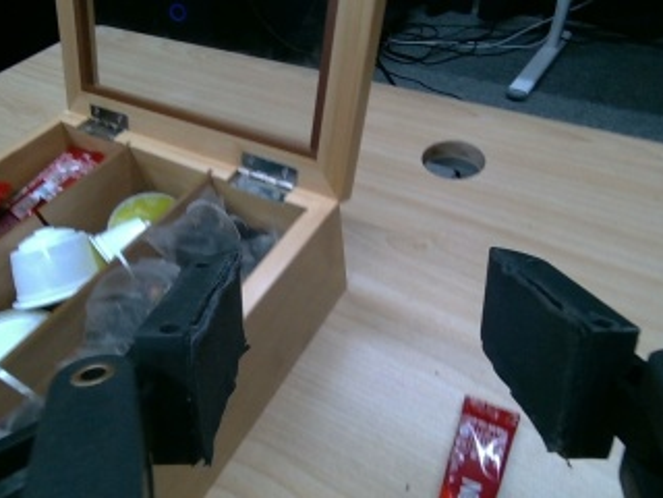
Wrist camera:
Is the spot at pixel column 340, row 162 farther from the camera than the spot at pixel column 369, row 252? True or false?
False
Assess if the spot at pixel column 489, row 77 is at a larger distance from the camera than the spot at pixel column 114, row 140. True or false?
True
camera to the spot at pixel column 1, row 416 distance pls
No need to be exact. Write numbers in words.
Seven inches
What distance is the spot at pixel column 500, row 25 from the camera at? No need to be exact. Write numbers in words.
Seventy-five inches
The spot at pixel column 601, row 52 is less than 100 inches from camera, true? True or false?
True
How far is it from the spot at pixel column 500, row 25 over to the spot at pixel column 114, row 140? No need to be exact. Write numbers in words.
Eighty inches
